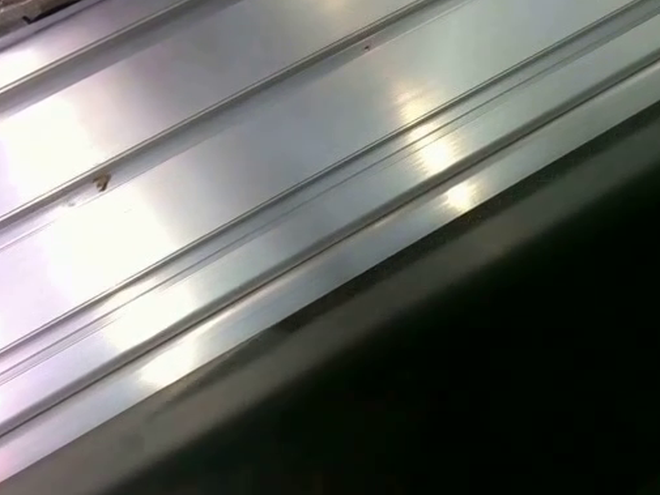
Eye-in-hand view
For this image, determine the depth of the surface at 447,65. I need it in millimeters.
approx. 196 millimeters
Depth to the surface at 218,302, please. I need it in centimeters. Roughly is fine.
approx. 19 centimeters
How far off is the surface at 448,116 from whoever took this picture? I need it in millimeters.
approx. 196 millimeters
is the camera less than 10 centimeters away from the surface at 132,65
no
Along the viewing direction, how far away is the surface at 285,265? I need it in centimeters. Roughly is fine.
approx. 19 centimeters
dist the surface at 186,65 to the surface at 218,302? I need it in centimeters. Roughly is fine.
approx. 9 centimeters
